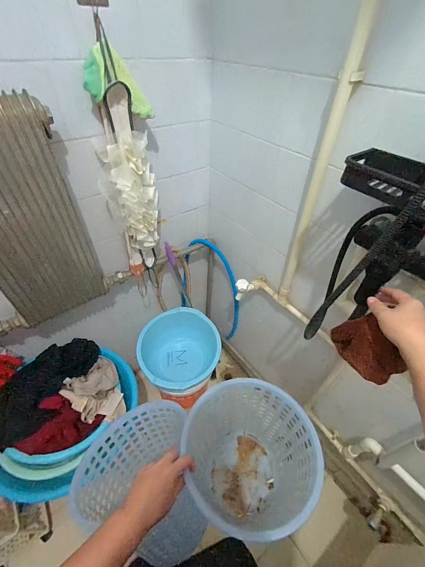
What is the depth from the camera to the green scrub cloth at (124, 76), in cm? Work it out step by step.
Opposite edges: (96, 42), (144, 119)
Real span across the view ≈ 20.8 cm
Span in pixels = sqrt((144 - 96)^2 + (119 - 42)^2) = 91 px
Focal length ≈ 250 px
Depth = focal length * real span / span in pixels = 250 * 20.8 / 91 = 57.1 cm
